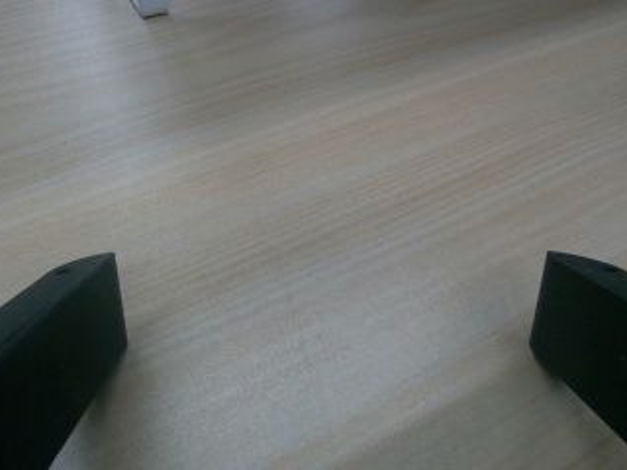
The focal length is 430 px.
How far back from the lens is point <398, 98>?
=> Point <398, 98> sits about 21.0cm away.
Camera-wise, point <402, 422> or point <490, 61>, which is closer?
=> The nearer one is point <402, 422>.
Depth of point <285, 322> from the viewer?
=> 13.1cm from the camera.
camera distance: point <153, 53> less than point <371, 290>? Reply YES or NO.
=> NO
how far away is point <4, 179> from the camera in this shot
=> 16.8cm or so.
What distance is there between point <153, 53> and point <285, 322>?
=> That's roughly 18.3cm.
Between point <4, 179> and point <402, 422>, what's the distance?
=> Looks like 17.6cm.
